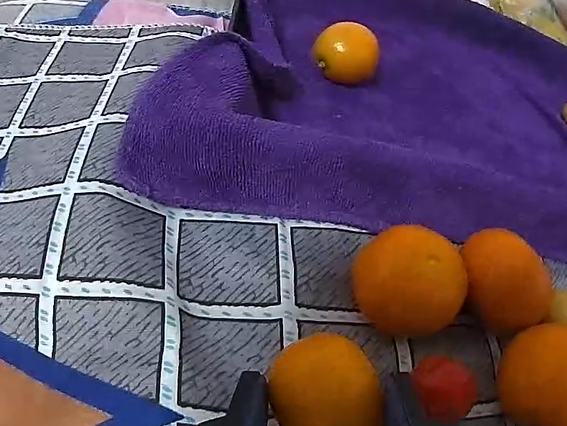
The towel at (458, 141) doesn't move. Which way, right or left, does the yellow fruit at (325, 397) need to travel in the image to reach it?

right

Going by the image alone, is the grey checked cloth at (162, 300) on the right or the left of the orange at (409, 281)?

left

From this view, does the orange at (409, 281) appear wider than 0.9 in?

yes

